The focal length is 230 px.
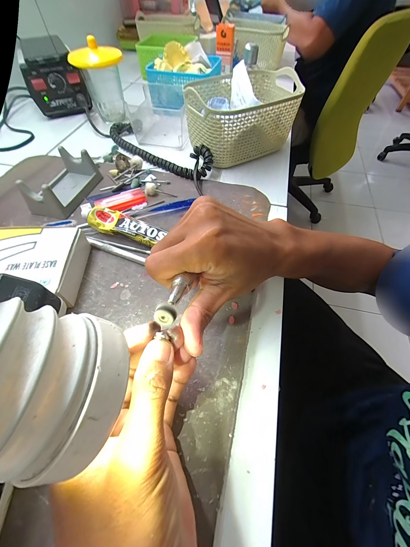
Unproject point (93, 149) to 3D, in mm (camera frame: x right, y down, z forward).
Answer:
(-205, -229, 431)

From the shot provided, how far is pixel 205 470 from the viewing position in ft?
0.503

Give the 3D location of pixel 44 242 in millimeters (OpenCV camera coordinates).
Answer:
(-157, -30, 229)

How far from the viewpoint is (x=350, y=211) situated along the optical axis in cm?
141.7

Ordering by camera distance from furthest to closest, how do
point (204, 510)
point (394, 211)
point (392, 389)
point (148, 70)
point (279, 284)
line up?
point (394, 211), point (148, 70), point (392, 389), point (279, 284), point (204, 510)

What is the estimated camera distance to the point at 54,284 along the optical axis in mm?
202

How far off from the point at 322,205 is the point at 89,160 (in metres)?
1.383

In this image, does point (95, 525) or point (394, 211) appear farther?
point (394, 211)

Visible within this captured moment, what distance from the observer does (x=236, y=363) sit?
7.59 inches

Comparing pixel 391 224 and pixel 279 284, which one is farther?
pixel 391 224

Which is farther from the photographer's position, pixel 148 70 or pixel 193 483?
pixel 148 70

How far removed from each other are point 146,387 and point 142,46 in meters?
0.729

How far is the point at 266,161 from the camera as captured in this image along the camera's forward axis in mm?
377

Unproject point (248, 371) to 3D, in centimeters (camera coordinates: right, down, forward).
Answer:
(3.7, 8.3, 19.2)

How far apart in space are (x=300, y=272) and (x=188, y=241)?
132 mm

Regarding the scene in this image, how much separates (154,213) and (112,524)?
10.68 inches

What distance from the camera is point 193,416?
171mm

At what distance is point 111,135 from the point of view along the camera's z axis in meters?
0.404

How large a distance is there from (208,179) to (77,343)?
0.313m

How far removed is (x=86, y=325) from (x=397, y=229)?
6.205ft

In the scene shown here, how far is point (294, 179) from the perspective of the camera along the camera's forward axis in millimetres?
1446

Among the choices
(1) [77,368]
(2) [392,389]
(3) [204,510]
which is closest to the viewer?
(1) [77,368]

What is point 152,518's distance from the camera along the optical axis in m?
0.091
